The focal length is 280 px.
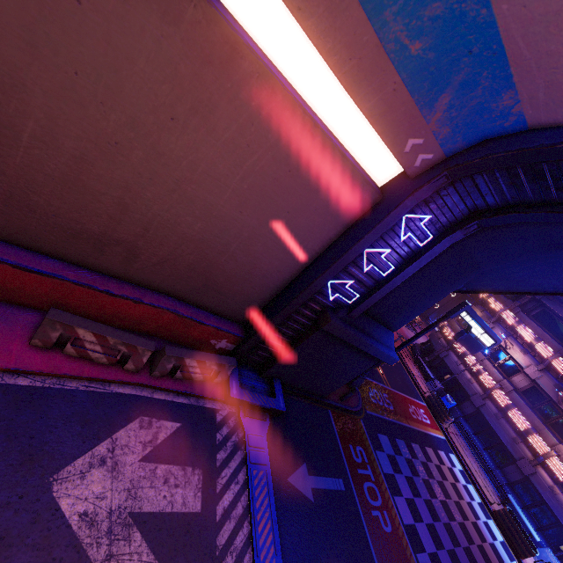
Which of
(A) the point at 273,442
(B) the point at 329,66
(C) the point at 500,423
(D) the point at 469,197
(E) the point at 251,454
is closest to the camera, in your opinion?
(B) the point at 329,66

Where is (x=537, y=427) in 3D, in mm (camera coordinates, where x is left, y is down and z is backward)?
(-18902, 10796, -20750)

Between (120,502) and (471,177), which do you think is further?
(471,177)

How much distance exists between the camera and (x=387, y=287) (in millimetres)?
9195

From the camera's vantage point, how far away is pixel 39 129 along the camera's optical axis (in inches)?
199

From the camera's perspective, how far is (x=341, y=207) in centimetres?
789

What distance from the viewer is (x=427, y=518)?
12805mm

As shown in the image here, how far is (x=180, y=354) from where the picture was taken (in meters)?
8.02

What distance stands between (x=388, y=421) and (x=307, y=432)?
25.6 ft

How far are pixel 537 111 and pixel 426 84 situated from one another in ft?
6.73

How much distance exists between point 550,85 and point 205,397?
10.5 m

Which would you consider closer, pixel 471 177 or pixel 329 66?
pixel 329 66

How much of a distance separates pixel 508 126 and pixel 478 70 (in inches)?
56.5

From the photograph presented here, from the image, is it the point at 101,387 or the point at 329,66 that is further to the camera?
the point at 101,387

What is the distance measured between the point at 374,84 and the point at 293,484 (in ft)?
36.2

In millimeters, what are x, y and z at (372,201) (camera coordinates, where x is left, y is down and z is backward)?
(-2556, -2260, -7902)

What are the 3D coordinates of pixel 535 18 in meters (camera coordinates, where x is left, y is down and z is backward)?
(-3.62, -3.74, -4.01)

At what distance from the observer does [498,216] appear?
744 cm

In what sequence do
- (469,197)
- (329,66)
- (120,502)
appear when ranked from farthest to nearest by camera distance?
1. (469,197)
2. (120,502)
3. (329,66)

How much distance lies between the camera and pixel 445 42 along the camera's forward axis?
4.86 m

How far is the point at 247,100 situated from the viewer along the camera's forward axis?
18.5 feet

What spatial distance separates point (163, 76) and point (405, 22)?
4.25 m

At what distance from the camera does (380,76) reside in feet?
18.0
